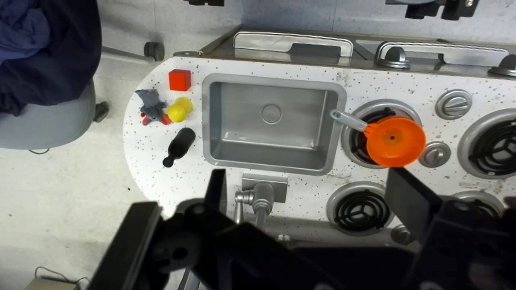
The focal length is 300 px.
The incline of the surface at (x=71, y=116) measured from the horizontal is 24 deg.
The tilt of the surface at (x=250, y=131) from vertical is 88 deg.
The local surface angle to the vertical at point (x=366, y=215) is 86 deg.
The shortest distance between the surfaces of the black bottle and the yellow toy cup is 28mm.
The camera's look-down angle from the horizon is 63 deg.
